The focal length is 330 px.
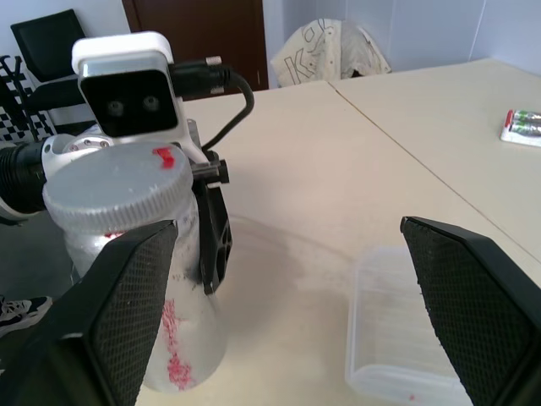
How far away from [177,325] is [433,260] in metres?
0.11

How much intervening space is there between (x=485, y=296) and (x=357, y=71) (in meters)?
1.25

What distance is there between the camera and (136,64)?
15.9cm

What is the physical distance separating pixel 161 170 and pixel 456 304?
0.10 meters

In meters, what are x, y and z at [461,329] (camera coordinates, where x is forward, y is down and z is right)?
(0.073, 0.028, 0.043)

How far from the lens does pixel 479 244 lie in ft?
0.24

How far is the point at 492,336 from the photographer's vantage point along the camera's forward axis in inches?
2.52

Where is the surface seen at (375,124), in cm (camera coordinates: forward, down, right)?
(53.4, -12.3, 17.3)

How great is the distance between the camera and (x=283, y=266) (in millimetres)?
305

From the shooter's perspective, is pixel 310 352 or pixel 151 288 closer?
pixel 151 288

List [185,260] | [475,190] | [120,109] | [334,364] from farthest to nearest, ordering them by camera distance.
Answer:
[475,190] → [334,364] → [120,109] → [185,260]

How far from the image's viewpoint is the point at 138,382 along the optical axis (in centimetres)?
7.1

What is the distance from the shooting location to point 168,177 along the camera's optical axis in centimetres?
12.2

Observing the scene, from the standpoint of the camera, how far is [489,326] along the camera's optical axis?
0.213ft

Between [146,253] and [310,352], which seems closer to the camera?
[146,253]

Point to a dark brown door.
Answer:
(195, 38)

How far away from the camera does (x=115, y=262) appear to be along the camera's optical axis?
0.226 ft

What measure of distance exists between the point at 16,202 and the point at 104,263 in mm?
255
